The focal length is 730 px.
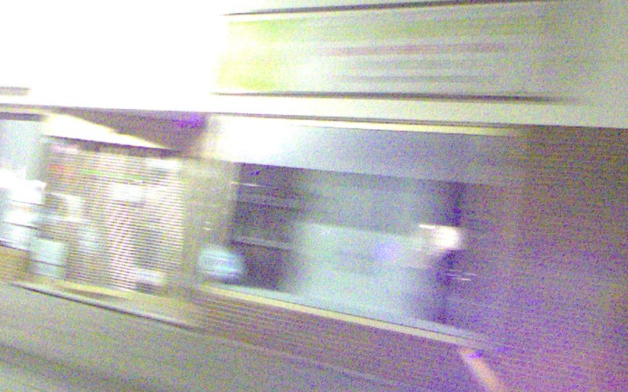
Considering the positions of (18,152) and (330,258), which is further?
(18,152)

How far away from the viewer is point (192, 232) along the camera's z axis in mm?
9956

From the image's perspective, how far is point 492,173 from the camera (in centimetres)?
692

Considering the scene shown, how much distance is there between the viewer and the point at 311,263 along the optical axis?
28.1ft

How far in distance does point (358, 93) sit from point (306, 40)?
92cm

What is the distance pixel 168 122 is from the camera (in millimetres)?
9749

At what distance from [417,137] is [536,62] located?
1307 millimetres

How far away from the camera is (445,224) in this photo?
12629mm

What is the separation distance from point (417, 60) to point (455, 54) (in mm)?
396

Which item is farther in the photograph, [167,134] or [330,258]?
[167,134]

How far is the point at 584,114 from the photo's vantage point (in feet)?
21.6

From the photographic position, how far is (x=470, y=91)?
23.2 feet

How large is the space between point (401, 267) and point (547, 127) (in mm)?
2225

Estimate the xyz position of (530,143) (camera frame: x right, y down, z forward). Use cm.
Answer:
(199, -47, 676)

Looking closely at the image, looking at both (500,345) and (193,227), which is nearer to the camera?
(500,345)

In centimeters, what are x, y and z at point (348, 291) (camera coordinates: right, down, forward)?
(38, 105, 827)

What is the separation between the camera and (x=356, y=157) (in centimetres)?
769

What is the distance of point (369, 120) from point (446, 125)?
0.82 meters

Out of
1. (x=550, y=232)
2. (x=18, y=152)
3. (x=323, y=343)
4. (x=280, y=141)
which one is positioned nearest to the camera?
(x=550, y=232)

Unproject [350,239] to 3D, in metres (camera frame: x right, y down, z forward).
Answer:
(0.41, 0.48, 8.34)

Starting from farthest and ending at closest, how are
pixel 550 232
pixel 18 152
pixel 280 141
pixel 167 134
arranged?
pixel 18 152 > pixel 167 134 > pixel 280 141 > pixel 550 232

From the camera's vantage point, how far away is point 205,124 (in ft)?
30.3

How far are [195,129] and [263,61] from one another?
5.64ft
